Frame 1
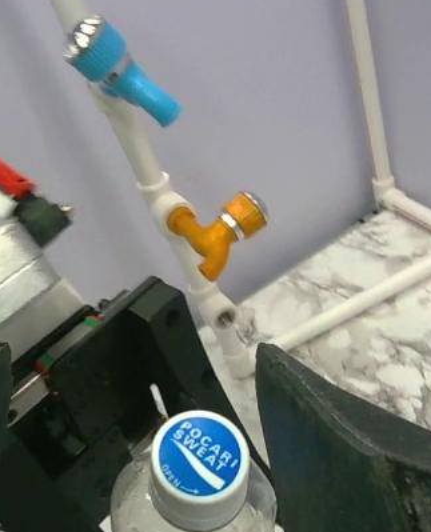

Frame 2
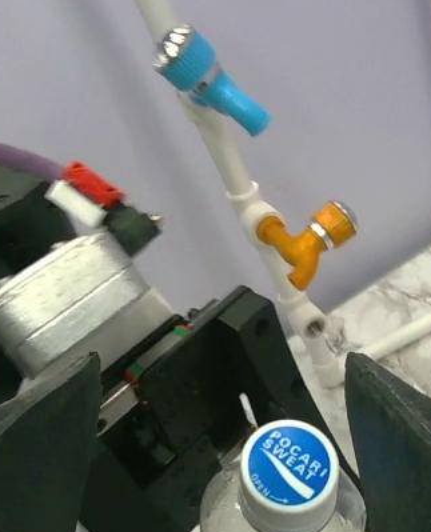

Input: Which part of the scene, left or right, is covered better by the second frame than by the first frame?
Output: Left
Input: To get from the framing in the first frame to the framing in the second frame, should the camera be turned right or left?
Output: Left
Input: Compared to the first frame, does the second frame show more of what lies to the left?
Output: Yes
